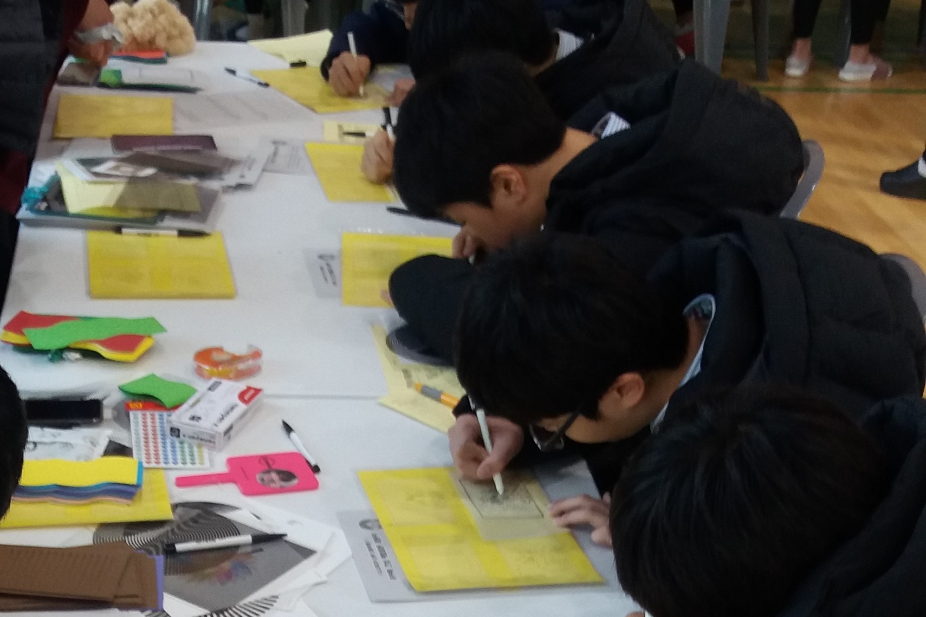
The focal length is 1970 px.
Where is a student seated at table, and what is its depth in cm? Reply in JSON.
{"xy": [669, 339], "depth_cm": 217.4}
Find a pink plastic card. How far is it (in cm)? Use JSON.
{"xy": [257, 475], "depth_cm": 219.0}
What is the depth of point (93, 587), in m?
1.94
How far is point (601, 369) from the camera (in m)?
2.11
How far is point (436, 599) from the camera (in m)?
2.00
